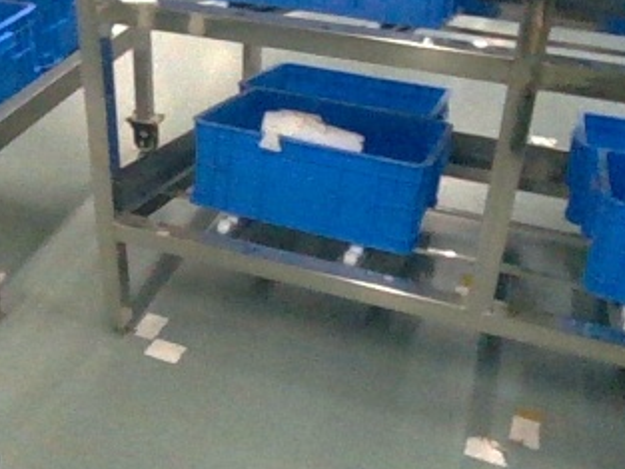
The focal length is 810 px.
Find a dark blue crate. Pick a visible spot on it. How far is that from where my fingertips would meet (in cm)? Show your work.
Where the fingertips would meet: at (324, 372), depth ≈ 10.0 cm
Dark blue crate: at (366, 198), depth ≈ 133.4 cm
Forward = object depth - fingertip depth = 133.4 - 10.0 = 123.4 cm
Right of the fingertips ≈ 17.6 cm
Down from the fingertips ≈ -0.8 cm
Distance = √(forward² + right² + down²) = √(123.4² + 17.6² + (-0.8)²) = 124.7 cm
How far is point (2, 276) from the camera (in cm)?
158.9
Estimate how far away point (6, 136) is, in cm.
154.1
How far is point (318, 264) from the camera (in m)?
1.332
